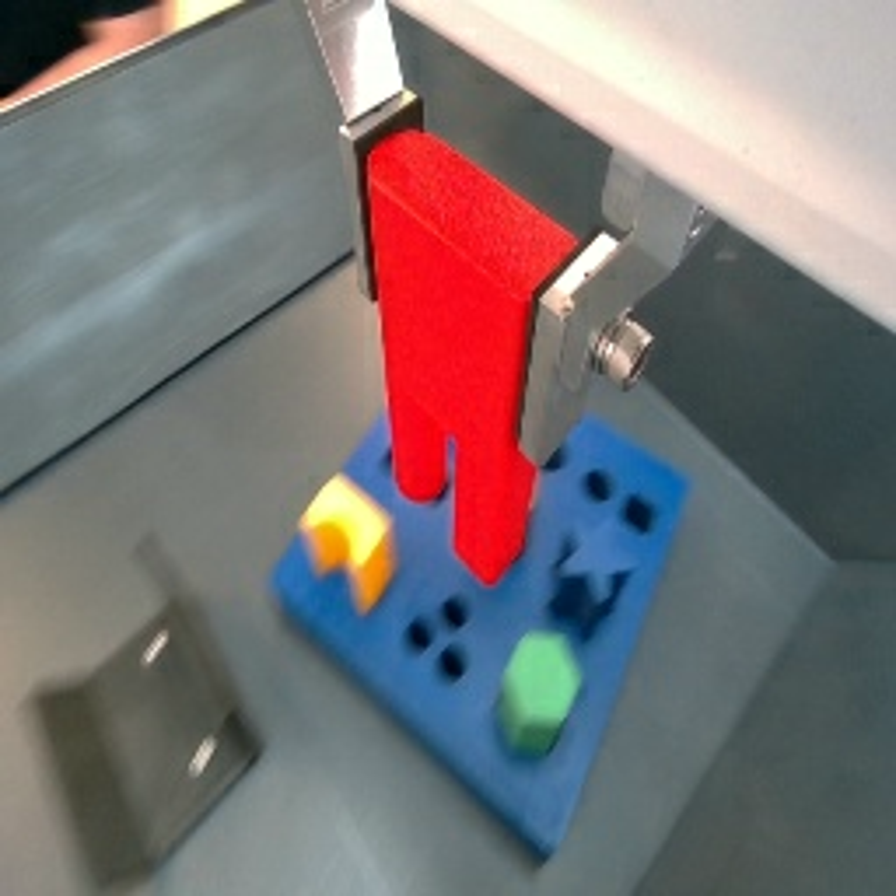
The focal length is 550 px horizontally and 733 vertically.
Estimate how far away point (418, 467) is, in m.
0.20
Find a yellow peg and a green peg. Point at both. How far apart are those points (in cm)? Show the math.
Yellow peg: at (344, 530), depth ≈ 35.4 cm
Green peg: at (544, 691), depth ≈ 29.9 cm
Difference across the image ≈ 13.3 cm
Depth difference = 35.4 − 29.9 = 5.5 cm
Total distance = √(difference across the image² + depth difference²) = √(13.3² + 5.5²) = 14.4 cm
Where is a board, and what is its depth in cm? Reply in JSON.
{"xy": [439, 687], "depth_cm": 35.1}
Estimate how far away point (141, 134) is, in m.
0.51
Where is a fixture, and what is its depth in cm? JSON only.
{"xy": [155, 715], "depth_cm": 38.7}
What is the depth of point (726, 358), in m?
0.46
